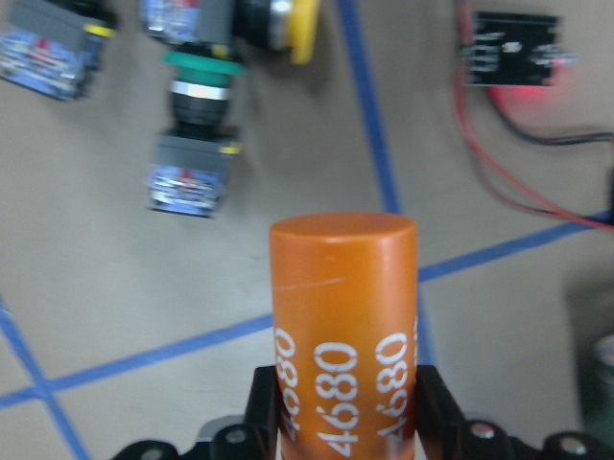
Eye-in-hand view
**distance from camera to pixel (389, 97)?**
24.4 cm from the camera.

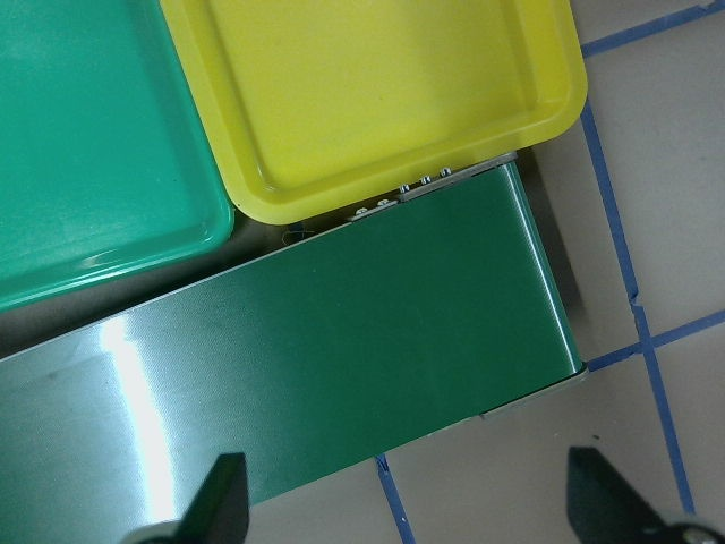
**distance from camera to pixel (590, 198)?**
41.2 cm from the camera.

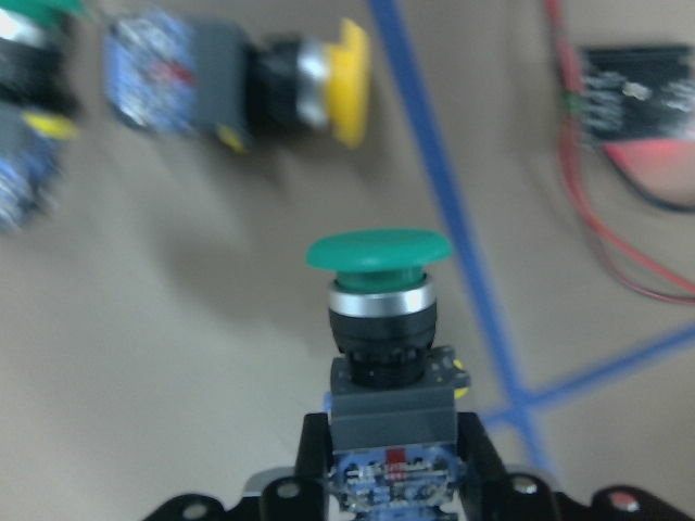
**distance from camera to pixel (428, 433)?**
13.5 cm from the camera.

